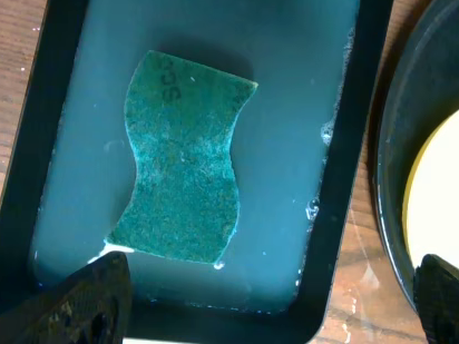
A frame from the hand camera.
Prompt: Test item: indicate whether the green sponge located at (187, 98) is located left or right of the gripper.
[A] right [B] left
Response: B

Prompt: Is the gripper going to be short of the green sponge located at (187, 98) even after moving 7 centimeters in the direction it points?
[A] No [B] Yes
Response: B

